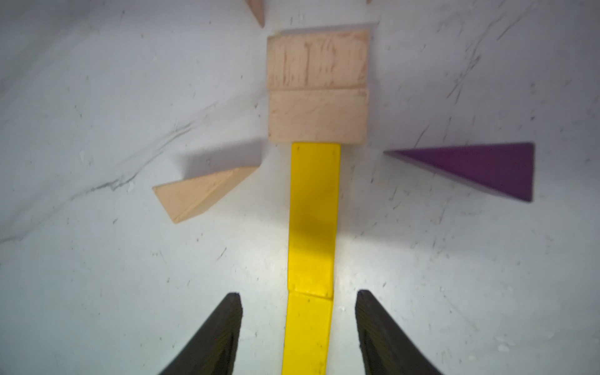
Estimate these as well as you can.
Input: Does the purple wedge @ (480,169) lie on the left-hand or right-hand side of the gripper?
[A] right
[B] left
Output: [A]
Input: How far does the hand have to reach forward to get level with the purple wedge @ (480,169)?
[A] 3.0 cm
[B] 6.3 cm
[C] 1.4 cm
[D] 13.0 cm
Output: [A]
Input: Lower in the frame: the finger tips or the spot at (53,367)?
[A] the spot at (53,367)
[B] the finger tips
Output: [A]
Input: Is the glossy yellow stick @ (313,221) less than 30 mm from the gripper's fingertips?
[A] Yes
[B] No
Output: [B]
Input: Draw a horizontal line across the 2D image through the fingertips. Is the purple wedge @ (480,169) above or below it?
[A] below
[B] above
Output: [B]
